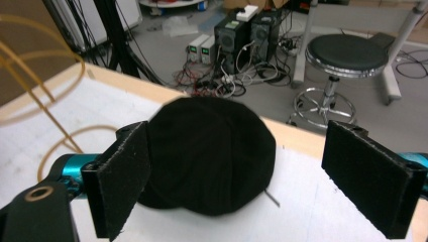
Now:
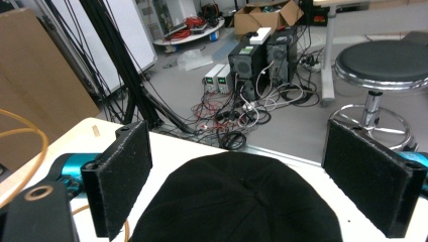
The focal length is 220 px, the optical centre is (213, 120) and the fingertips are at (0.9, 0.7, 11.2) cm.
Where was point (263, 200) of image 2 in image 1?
[230, 121]
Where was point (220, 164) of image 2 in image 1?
[201, 100]
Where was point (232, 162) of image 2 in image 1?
[210, 101]
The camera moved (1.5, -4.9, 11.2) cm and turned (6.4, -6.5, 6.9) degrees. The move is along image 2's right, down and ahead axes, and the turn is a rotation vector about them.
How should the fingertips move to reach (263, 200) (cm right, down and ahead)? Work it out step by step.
Match in image 1: (230, 121)
Lens distortion: small
Without the rotation = (230, 121) rotated by (-6.4, 6.5, -6.9) degrees = (257, 142)
Disparity in y = 142 − 200 = -58 px
Pixels from centre = 142 − 120 = 22 px
Depth = (focal length × move down − pixels from centre × move ahead) / disparity = (220 × (-4.9) − 22 × 11.2) / (-58) = (-1078 − 246.4) / (-58) = -1324.4 / (-58) = 22.8 cm
Right of the camera = (x − centre x) × depth / focal length = (263 − 213) × 22.8 / 220 = 5.2 cm
Down from the camera = (y − centre y) × depth / focal length = (200 − 120) × 22.8 / 220 = 8.3 cm
Offset = (right, down, depth) − fingertips = (5.2, 8.3, 22.8) − (0.9, 0.7, 11.2) = (4.3, 7.6, 11.6) cm
If I closed now, would that point be between the fingertips? no
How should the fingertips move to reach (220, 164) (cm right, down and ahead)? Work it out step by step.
Match in image 1: (201, 100)
Lens distortion: small
Without the rotation = (201, 100) rotated by (-6.4, 6.5, -6.9) degrees = (225, 125)
Disparity in y = 125 − 164 = -39 px
Pixels from centre = 125 − 120 = 5 px
Depth = (focal length × move down − pixels from centre × move ahead) / disparity = (220 × (-4.9) − 5 × 11.2) / (-39) = (-1078 − 56) / (-39) = -1134 / (-39) = 29.1 cm
Right of the camera = (x − centre x) × depth / focal length = (220 − 213) × 29.1 / 220 = 0.9 cm
Down from the camera = (y − centre y) × depth / focal length = (164 − 120) × 29.1 / 220 = 5.8 cm
Offset = (right, down, depth) − fingertips = (0.9, 5.8, 29.1) − (0.9, 0.7, 11.2) = (0.0, 5.1, 17.9) cm
If I closed now, would that point be between the fingertips? no
